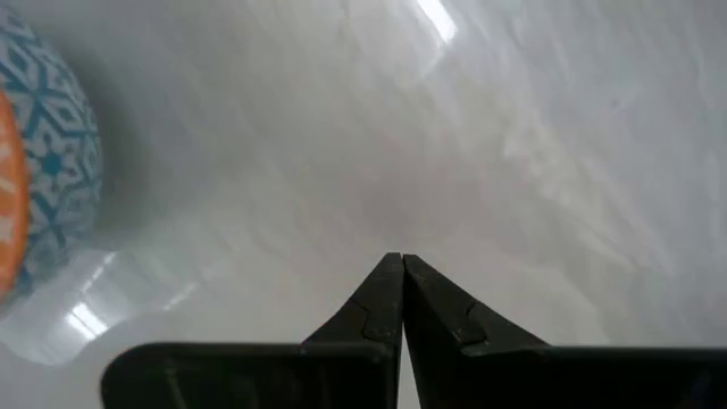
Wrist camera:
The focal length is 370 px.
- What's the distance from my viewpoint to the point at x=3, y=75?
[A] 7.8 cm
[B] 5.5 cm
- [A]
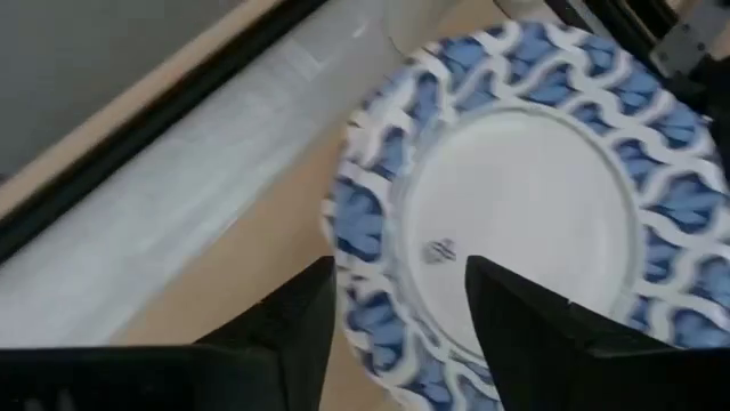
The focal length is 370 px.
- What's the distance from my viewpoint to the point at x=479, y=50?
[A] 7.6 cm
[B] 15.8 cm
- [B]
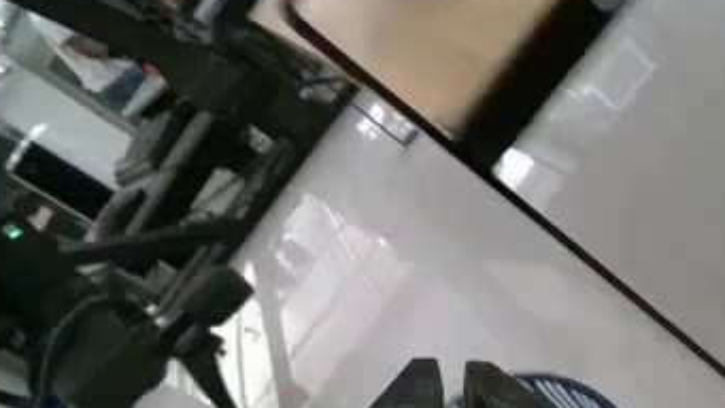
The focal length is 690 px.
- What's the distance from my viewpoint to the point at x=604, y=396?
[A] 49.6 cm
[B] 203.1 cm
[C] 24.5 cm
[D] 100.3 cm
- [C]
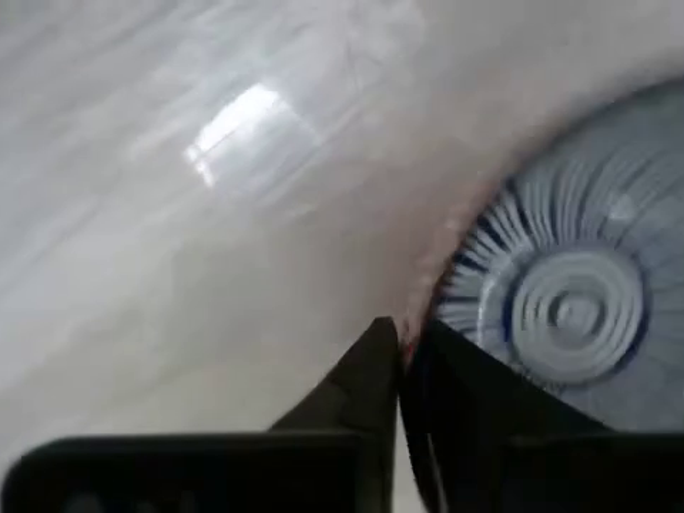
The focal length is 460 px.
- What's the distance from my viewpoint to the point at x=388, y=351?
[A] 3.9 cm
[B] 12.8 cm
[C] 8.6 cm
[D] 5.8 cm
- [C]
